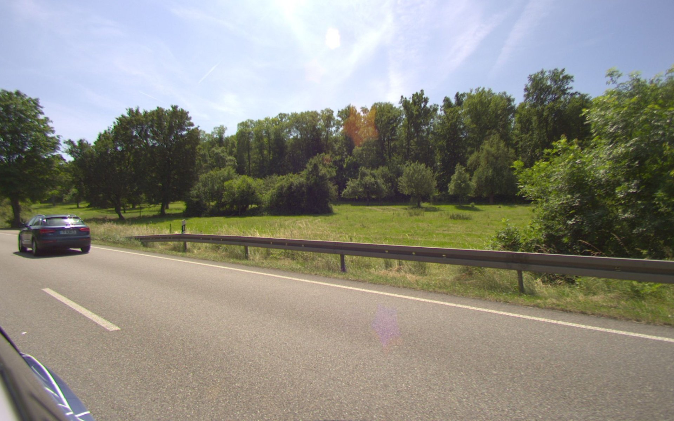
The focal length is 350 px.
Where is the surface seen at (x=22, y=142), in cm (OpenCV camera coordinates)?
(-4450, -926, 5036)

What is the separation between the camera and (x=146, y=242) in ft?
52.0

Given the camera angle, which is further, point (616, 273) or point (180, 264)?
point (180, 264)

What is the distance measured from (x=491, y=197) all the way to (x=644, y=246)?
66.6m

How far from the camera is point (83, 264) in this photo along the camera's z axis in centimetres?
1129

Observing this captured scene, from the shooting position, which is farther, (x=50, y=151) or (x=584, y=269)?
(x=50, y=151)

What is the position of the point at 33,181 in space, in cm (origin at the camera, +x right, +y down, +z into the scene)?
(-4093, -373, 4808)

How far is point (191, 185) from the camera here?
5794 centimetres

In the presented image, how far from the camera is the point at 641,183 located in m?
7.38

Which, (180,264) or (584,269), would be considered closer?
(584,269)

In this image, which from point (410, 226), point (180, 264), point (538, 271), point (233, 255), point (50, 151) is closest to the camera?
point (538, 271)

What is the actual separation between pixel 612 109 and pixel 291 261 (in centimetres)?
986

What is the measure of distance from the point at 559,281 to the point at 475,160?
65128mm

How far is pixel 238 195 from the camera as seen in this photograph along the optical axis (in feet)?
171

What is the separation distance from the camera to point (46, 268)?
33.6 feet

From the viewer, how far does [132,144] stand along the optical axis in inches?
2137

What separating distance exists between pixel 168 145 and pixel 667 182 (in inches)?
2335

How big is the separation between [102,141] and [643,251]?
69.6 meters

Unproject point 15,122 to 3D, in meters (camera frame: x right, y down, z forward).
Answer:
(-45.52, -12.11, 50.37)

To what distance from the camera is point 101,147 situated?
5473 cm

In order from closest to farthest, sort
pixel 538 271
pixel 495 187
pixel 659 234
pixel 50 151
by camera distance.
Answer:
pixel 538 271 < pixel 659 234 < pixel 50 151 < pixel 495 187

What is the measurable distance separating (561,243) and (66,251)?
587 inches

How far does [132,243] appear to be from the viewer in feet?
53.2
